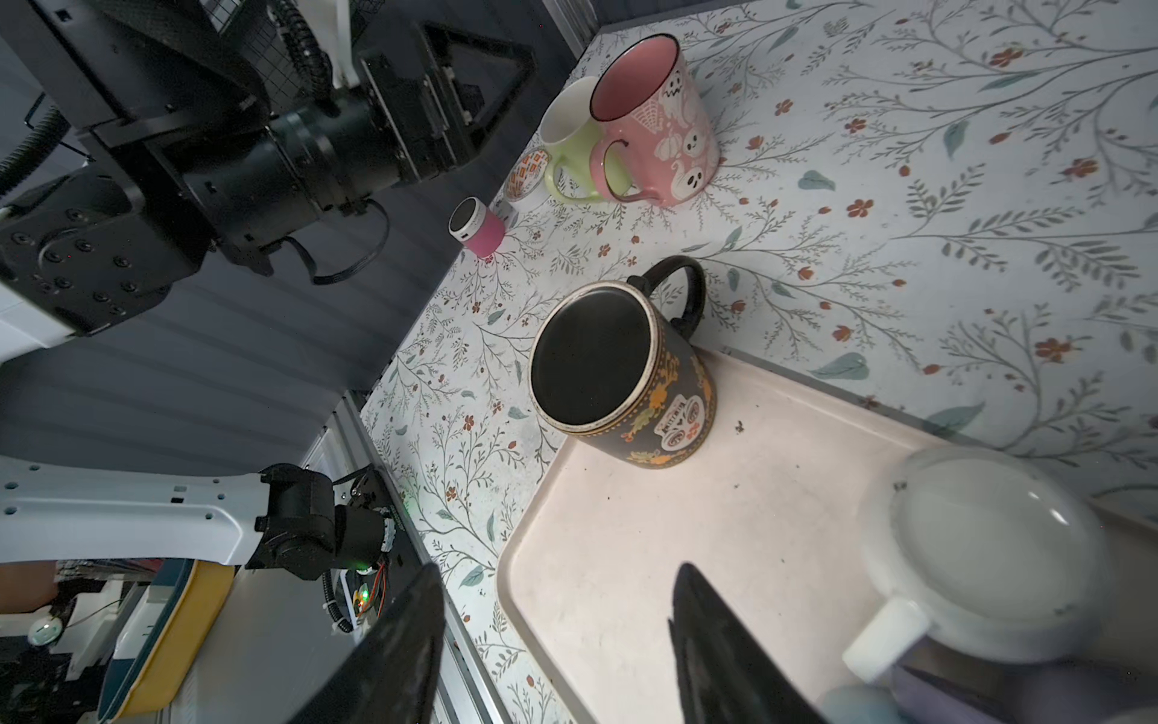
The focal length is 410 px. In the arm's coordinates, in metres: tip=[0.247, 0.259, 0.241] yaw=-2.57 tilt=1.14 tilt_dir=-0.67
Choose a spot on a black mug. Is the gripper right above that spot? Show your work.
Black mug: at (621, 381)
Going straight down, the gripper lands at: (760, 609)
Error right in the image ≈ -0.029 m
Error up in the image ≈ 0.110 m
Image right, in the arm's axes = (cos(yaw), sin(yaw)) = (cos(-2.57), sin(-2.57)) = (-0.841, -0.541)
Image up, in the arm's axes = (-sin(yaw), cos(yaw)) = (0.541, -0.841)
Move = error right * image right + error up * image up = -0.029 * (-0.841, -0.541) + 0.110 * (0.541, -0.841) = (0.084, -0.077) m
Goal = tip + move = (0.247, 0.259) + (0.084, -0.077) = (0.331, 0.182) m
Distance to move = sqrt(0.084^2 + (-0.077)^2) = 0.114 m
Lined up (within 0.02 m)? 0.114 >= 0.02, so no
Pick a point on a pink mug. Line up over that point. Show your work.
Pink mug: at (649, 114)
Going straight down, the gripper lands at: (760, 609)
Error right in the image ≈ 0.021 m, after correcting for the viewing angle (in raw pixels, the point is left of the landing spot)
Error up in the image ≈ 0.330 m
Image right, in the arm's axes = (cos(yaw), sin(yaw)) = (cos(-2.57), sin(-2.57)) = (-0.841, -0.541)
Image up, in the arm's axes = (-sin(yaw), cos(yaw)) = (0.541, -0.841)
Move = error right * image right + error up * image up = 0.021 * (-0.841, -0.541) + 0.330 * (0.541, -0.841) = (0.161, -0.289) m
Goal = tip + move = (0.247, 0.259) + (0.161, -0.289) = (0.408, -0.030) m
Distance to move = sqrt(0.161^2 + (-0.289)^2) = 0.331 m
Lined up to begin with (within 0.02 m)? 0.331 >= 0.02, so no
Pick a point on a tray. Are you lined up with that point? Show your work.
Tray: at (749, 511)
Going straight down, the gripper lands at: (760, 609)
Error right in the image ≈ 0.007 m, after correcting for the viewing angle (in raw pixels, the point is left of the landing spot)
Error up in the image ≈ 0.054 m
Image right, in the arm's axes = (cos(yaw), sin(yaw)) = (cos(-2.57), sin(-2.57)) = (-0.841, -0.541)
Image up, in the arm's axes = (-sin(yaw), cos(yaw)) = (0.541, -0.841)
Move = error right * image right + error up * image up = 0.007 * (-0.841, -0.541) + 0.054 * (0.541, -0.841) = (0.023, -0.049) m
Goal = tip + move = (0.247, 0.259) + (0.023, -0.049) = (0.270, 0.210) m
Distance to move = sqrt(0.023^2 + (-0.049)^2) = 0.054 m
Lined up (within 0.02 m)? 0.054 >= 0.02, so no
